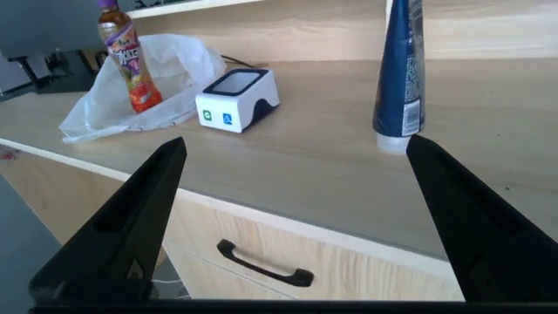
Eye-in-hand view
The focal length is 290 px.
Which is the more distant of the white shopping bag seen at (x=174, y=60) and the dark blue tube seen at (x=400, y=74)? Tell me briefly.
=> The white shopping bag, I'd say.
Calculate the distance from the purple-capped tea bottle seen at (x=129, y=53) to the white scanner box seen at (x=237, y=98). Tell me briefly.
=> Close to 11.1 inches.
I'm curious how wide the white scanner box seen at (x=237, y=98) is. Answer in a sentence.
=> I'd put it at 5.7 inches.
